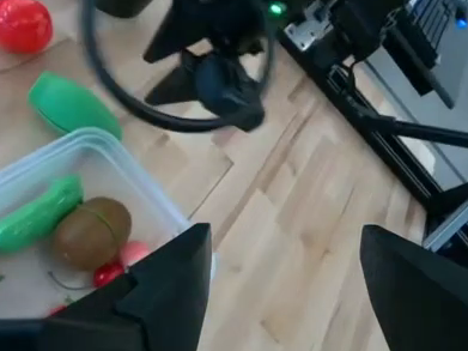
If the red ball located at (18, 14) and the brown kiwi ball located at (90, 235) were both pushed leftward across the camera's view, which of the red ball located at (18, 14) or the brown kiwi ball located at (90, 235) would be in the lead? the red ball
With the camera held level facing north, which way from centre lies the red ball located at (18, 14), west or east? west
